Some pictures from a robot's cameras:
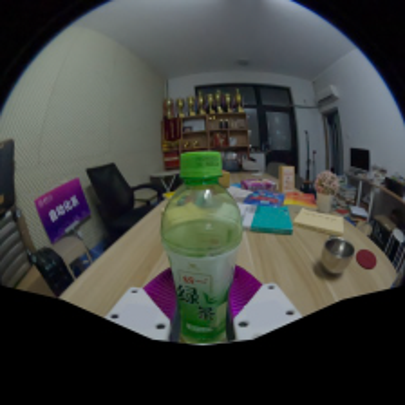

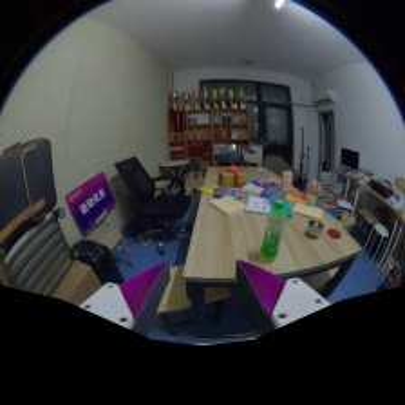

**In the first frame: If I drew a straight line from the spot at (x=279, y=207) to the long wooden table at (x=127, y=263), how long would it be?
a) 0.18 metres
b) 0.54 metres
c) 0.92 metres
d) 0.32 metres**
b

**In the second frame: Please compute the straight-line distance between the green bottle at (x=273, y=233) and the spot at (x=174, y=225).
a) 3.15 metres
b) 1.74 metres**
b

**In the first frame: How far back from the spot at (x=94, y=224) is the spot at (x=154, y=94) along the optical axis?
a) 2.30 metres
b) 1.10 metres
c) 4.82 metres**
b

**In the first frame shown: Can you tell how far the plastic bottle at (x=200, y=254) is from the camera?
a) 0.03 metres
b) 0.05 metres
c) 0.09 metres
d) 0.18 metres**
c

